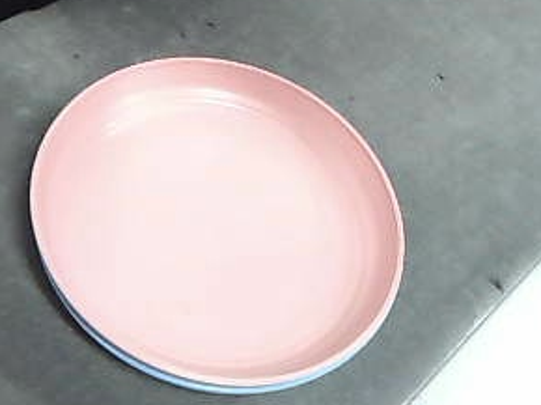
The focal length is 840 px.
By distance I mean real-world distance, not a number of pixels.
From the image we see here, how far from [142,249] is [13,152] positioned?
0.318ft

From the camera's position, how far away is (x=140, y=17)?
55.9 centimetres

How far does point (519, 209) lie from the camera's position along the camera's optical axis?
0.548 meters

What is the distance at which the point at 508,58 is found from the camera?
2.060 ft

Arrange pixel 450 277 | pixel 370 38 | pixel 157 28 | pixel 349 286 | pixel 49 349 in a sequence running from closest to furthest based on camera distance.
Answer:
pixel 49 349 → pixel 349 286 → pixel 450 277 → pixel 157 28 → pixel 370 38

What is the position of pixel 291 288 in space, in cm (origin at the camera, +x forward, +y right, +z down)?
(46.5, 1.2, 4.6)

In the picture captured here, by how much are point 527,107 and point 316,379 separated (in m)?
0.272

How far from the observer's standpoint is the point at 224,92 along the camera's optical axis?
0.518 metres

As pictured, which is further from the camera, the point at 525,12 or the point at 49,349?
the point at 525,12

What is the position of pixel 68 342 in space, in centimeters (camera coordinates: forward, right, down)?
(42.5, -10.0, 6.9)

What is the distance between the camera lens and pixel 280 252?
476 millimetres

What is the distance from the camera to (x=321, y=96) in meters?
0.562

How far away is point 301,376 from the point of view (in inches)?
16.65

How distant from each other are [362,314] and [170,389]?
10.7 centimetres

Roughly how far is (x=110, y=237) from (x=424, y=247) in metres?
0.187

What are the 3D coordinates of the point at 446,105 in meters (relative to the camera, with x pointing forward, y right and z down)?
(0.584, 0.122, -0.067)

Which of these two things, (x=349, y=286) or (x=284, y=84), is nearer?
(x=349, y=286)

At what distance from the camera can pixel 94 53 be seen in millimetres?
532

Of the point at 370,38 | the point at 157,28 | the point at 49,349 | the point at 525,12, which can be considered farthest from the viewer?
the point at 525,12

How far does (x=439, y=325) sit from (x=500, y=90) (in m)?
0.204

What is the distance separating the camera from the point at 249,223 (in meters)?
0.482

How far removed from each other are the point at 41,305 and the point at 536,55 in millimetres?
410
